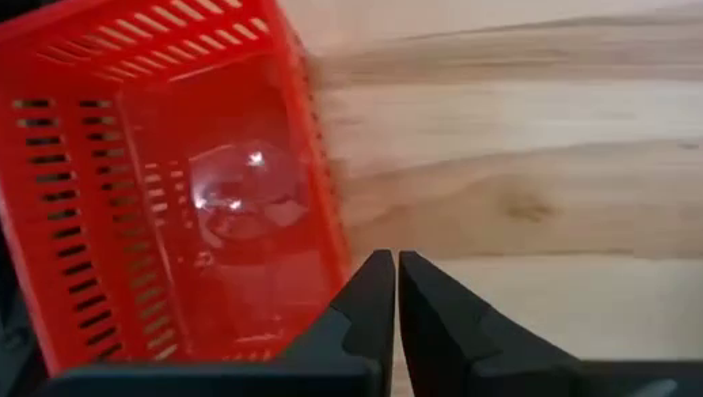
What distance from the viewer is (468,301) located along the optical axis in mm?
76

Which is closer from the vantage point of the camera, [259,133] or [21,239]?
[21,239]

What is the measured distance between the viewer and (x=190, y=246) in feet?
0.67

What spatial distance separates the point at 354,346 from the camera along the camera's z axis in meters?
0.06

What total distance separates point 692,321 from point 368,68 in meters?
0.15

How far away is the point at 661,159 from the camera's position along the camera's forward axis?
0.15 m

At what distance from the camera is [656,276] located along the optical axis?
0.532ft

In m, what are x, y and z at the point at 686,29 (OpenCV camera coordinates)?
(0.113, -0.057, 0.145)

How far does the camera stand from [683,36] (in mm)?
145

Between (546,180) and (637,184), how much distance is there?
31mm

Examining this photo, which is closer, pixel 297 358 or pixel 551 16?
pixel 297 358

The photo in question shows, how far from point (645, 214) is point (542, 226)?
0.04 meters

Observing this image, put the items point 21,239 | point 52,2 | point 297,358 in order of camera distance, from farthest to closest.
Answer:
point 52,2
point 21,239
point 297,358

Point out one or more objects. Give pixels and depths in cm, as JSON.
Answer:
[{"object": "red basket", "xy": [149, 174], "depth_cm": 19.9}]

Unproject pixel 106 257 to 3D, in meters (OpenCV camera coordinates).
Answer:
(-0.101, 0.024, 0.181)

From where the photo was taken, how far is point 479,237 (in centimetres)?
17.4

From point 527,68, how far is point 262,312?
150mm

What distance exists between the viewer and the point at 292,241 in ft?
0.63
